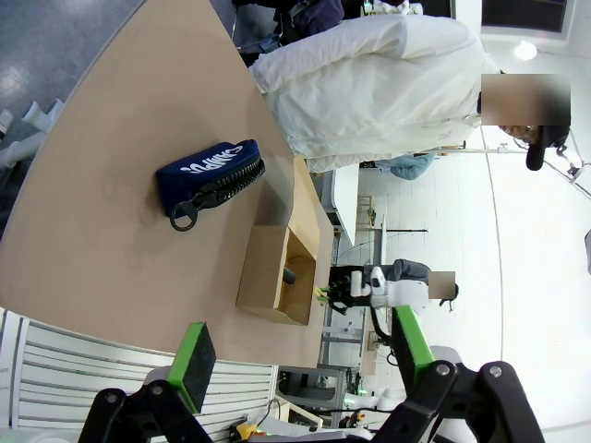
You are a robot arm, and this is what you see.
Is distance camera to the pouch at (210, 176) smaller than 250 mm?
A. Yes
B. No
B

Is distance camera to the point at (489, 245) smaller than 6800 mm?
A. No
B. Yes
B

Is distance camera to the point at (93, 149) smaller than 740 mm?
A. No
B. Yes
B

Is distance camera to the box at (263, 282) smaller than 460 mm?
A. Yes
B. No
B

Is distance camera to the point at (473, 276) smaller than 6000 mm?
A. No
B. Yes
B

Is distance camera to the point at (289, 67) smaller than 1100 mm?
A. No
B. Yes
B

